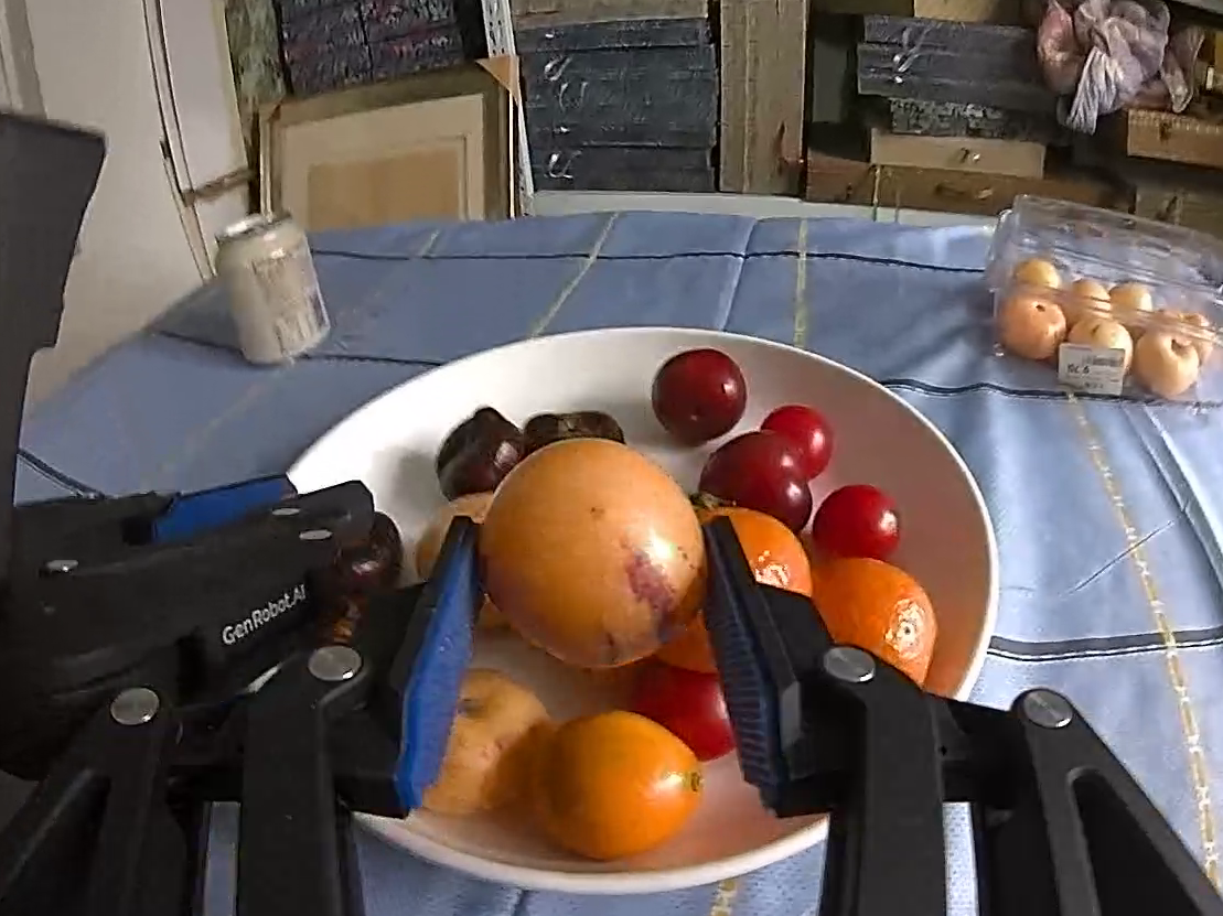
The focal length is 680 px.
To push the white bowl at pixel column 387, row 441 off the farther of the photo's left and right edges, which side of it do I poke, right or left?
left

Is the white bowl at pixel column 387, row 441 less or more of a hazard to an arm working on the left side of the view than to one on the right?
more

A gripper starting at the camera moves straight at a fixed speed. Which of the small red fruit at pixel column 699, row 386 or the orange-yellow fruit at pixel column 589, row 546 takes more time to reach?
the small red fruit

Would the small red fruit at pixel column 699, row 386 take up less of the picture if it were relocated to the orange-yellow fruit at pixel column 589, row 546's position?
no

